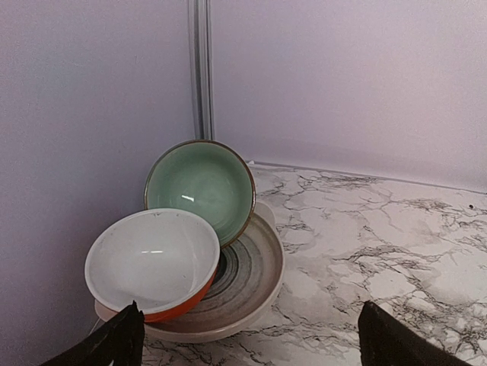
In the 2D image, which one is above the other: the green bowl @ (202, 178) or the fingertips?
the green bowl @ (202, 178)

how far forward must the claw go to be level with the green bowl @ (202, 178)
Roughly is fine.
about 20 cm

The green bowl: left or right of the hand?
left

